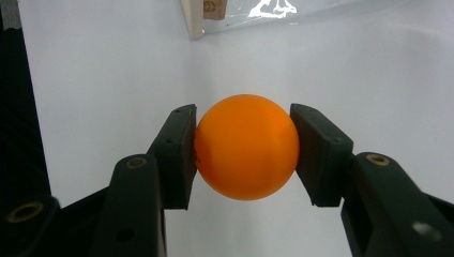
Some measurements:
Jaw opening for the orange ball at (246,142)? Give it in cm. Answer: around 4 centimeters
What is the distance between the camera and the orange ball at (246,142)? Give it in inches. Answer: around 3 inches
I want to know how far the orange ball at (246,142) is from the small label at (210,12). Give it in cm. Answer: around 13 centimeters
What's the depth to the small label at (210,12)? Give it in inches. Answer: around 7 inches
